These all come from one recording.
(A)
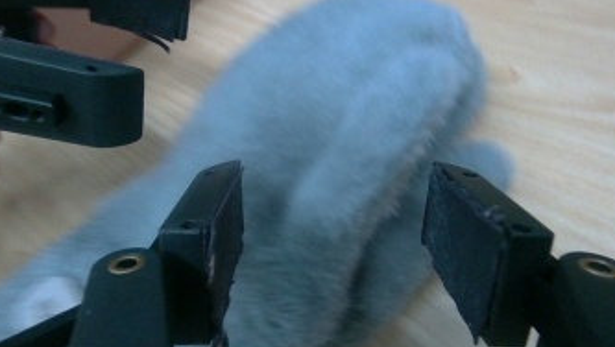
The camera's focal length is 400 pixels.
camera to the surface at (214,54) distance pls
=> Approximately 27.1 cm.
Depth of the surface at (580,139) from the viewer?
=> Approximately 18.0 cm.
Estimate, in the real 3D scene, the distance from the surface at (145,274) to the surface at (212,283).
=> Approximately 1.3 cm.
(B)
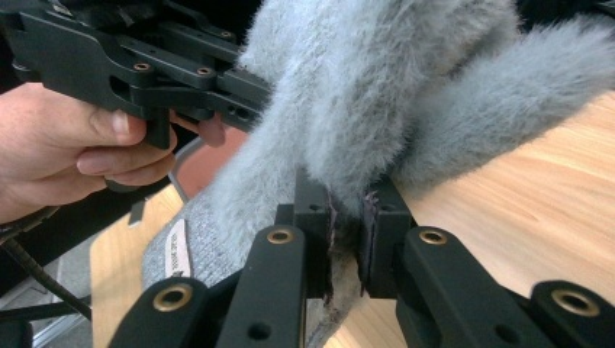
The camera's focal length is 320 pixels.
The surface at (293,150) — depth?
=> Approximately 10.0 cm.
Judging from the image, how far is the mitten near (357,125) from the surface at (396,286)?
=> Approximately 4.2 cm.
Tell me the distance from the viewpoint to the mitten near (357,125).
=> Approximately 8.5 cm.
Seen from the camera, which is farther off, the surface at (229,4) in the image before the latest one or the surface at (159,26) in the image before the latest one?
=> The surface at (229,4) in the image before the latest one.
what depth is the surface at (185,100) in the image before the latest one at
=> Approximately 24.9 cm.
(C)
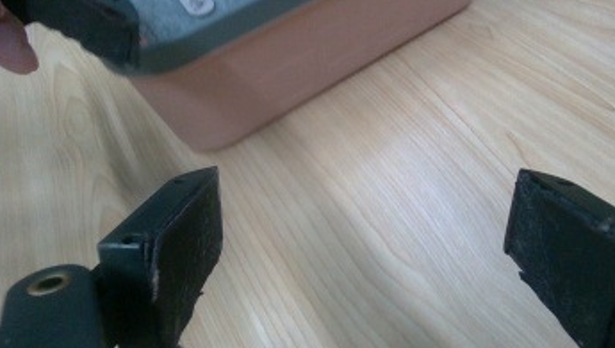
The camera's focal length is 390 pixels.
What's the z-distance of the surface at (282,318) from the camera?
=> Approximately 18.8 cm.
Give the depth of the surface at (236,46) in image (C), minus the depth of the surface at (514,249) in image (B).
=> -6.0 cm.
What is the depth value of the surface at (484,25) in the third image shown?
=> Approximately 27.6 cm.
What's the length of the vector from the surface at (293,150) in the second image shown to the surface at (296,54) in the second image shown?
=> Approximately 2.9 cm.
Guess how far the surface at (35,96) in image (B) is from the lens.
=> Approximately 15.4 cm.
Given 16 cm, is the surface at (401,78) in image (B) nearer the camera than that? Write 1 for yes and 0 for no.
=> 1
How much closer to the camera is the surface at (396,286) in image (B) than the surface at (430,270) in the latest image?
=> 11.0 cm.
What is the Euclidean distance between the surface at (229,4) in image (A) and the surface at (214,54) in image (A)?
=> Approximately 5.9 cm.
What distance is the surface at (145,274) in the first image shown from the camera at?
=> Approximately 6.2 cm.
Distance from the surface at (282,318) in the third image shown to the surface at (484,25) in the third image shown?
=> Approximately 24.3 cm.
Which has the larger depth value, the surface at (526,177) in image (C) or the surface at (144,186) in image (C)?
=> The surface at (144,186) in image (C).
